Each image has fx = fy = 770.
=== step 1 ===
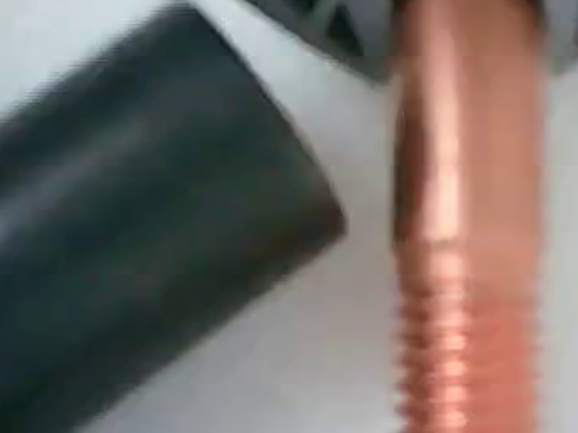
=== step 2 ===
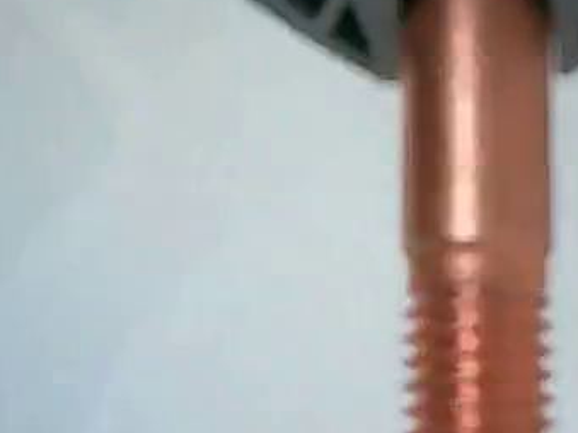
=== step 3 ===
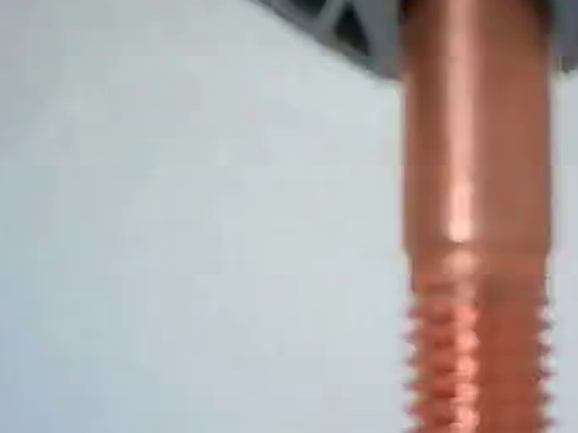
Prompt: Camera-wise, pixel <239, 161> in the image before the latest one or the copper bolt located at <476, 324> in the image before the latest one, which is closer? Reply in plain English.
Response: It's the copper bolt located at <476, 324> in the image before the latest one.

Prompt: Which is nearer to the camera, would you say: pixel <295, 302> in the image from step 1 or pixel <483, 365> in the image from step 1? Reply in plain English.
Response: Pixel <483, 365> in the image from step 1.

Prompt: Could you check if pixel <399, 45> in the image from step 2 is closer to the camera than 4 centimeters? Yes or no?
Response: No.

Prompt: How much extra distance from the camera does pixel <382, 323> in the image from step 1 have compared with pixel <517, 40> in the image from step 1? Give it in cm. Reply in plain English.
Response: by 3.7 centimeters

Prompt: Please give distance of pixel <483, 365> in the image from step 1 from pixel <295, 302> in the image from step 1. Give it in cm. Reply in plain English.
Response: Somewhere around 4.0 centimeters.

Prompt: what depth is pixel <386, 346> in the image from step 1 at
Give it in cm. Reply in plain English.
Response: About 12.4 centimeters.

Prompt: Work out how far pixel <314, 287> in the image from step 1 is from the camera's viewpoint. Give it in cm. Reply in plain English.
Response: It's roughly 12.1 centimeters from the lens.

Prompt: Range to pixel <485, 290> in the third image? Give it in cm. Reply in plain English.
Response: Pixel <485, 290> in the third image sits about 8.5 centimeters away.

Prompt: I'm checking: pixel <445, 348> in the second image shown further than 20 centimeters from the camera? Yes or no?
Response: No.

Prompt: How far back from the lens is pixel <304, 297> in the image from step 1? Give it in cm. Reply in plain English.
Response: I'd say 12.1 centimeters.

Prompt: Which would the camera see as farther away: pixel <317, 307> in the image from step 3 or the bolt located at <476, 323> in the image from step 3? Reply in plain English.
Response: I'd go with pixel <317, 307> in the image from step 3.

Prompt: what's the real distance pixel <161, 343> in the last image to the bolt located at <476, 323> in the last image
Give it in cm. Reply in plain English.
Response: It's about 11.9 centimeters.

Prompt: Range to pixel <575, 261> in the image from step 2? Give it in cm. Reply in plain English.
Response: It's roughly 21.1 centimeters from the lens.

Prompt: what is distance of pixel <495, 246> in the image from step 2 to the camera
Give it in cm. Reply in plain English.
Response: I'd say 8.6 centimeters.

